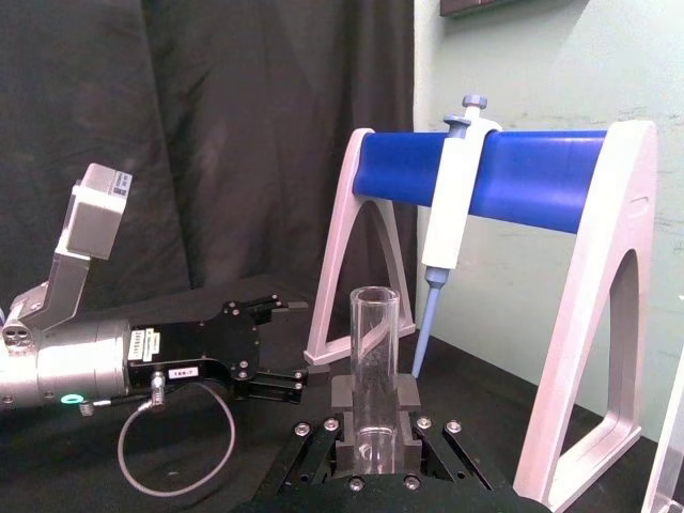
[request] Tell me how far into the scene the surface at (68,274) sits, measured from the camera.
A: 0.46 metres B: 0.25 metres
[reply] B
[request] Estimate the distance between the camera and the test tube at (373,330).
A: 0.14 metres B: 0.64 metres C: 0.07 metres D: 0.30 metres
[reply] A
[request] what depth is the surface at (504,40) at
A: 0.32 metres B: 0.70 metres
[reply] B
